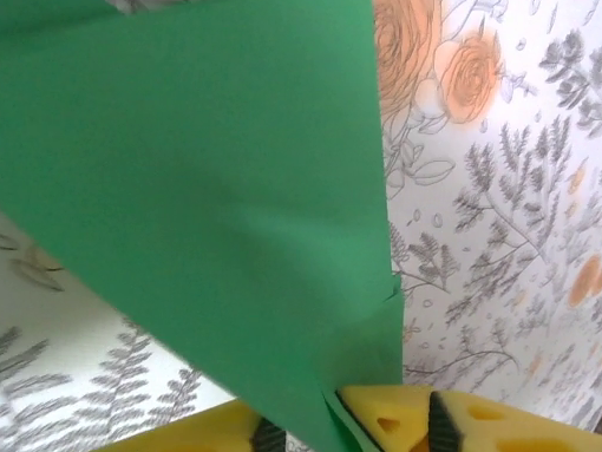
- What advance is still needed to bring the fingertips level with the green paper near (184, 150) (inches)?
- 0.7in
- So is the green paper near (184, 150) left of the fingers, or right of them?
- Left
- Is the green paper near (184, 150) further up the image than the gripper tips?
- Yes
